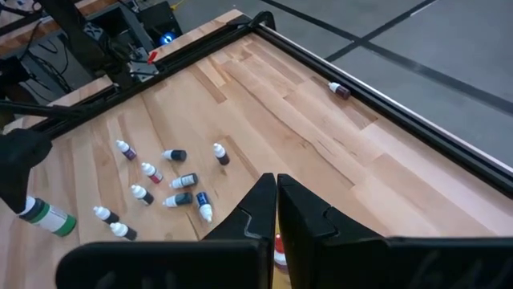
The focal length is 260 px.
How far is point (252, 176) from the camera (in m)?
0.429
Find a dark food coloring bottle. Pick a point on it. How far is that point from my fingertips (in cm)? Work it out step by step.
Where the fingertips would meet: pixel (280, 187), depth ≈ 10.9 cm
Dark food coloring bottle: pixel (143, 196), depth ≈ 42.3 cm
Ahead = object depth - fingertip depth = 42.3 - 10.9 = 31.4 cm
Right of the fingertips ≈ -19.3 cm
Down from the fingertips ≈ 6.9 cm
Total distance = sqrt(ahead^2 + right^2 + down^2) = sqrt(31.4^2 + (-19.3)^2 + 6.9^2) = 37.5 cm
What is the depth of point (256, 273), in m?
0.036
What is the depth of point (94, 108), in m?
0.640
